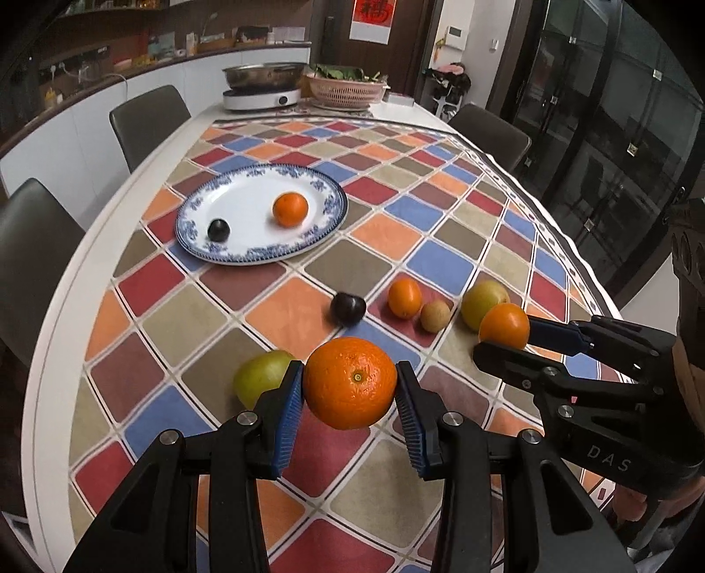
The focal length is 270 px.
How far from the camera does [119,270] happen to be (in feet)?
0.754

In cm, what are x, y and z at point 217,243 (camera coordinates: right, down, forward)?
(-14.1, -6.1, 26.2)

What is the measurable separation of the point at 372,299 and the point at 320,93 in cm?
70.6

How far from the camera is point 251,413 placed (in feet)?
0.260

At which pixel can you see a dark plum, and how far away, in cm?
(218,229), 25.5 cm

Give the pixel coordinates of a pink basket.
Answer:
(346, 90)

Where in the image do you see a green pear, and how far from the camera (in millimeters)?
(260, 381), 147 millimeters

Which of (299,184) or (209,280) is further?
(299,184)

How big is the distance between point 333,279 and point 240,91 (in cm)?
73.4

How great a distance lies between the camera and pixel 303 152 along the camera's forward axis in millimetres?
433

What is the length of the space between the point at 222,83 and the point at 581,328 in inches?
83.21

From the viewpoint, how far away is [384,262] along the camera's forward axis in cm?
28.2

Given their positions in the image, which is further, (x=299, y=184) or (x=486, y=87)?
(x=486, y=87)

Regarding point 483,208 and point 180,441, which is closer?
point 180,441

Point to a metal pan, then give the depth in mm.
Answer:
[264,78], 530 mm

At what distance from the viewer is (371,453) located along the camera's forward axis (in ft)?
0.551

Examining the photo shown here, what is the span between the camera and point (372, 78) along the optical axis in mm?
650

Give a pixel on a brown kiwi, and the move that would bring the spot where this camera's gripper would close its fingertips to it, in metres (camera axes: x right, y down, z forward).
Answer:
[434, 315], offset (0.073, -0.021, 0.092)

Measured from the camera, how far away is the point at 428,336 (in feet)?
0.766

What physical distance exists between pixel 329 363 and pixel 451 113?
217.1 cm

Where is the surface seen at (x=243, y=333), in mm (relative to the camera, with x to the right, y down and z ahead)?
(-88, 28, 213)

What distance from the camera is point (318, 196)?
333mm

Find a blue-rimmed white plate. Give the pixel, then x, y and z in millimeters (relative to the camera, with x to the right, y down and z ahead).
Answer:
(247,206), at (-129, -117, 311)
